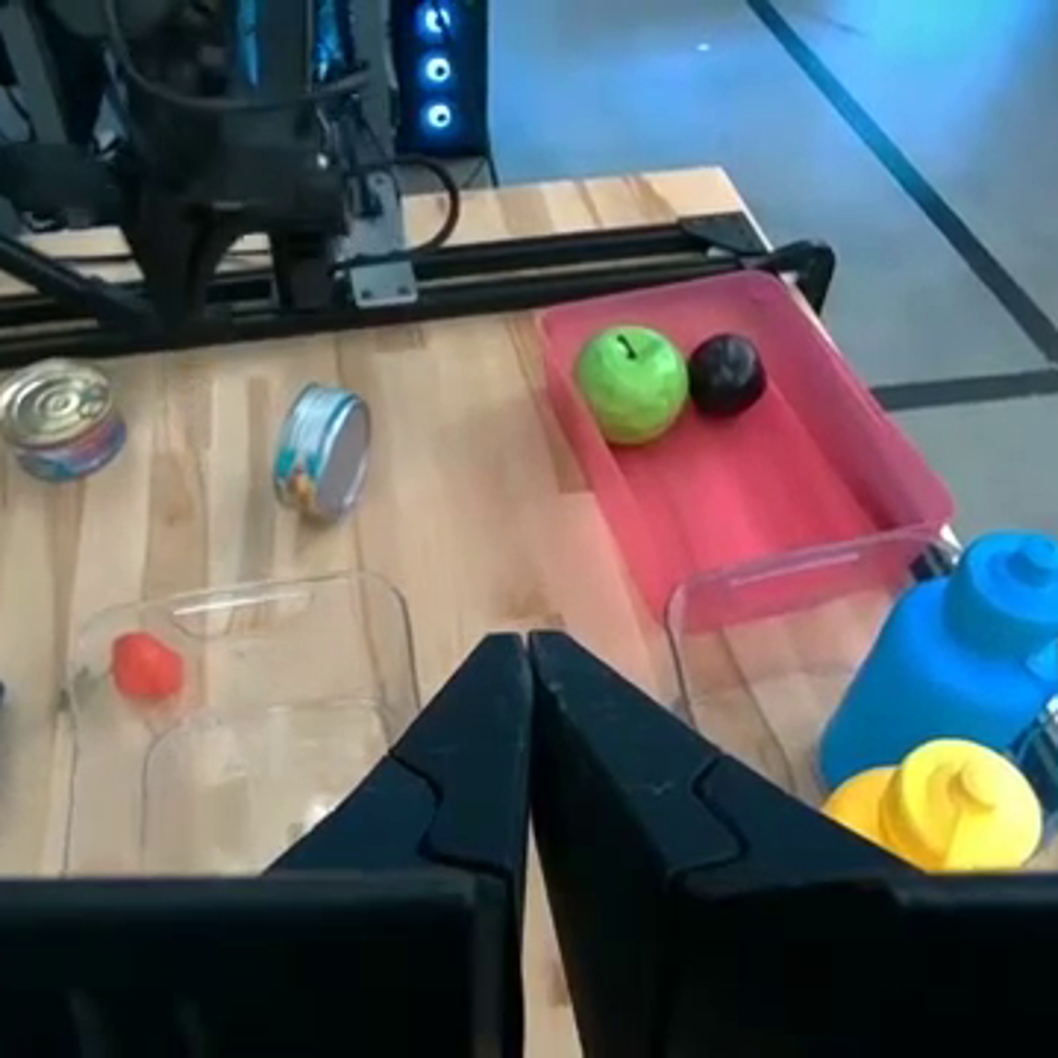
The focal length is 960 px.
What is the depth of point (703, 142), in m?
2.698
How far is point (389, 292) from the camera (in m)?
0.777
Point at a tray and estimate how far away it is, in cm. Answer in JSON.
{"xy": [797, 474], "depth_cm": 66.9}
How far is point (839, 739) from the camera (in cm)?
50.2
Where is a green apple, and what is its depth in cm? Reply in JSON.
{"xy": [627, 368], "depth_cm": 64.2}
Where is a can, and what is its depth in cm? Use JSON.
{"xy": [60, 424], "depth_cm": 65.6}
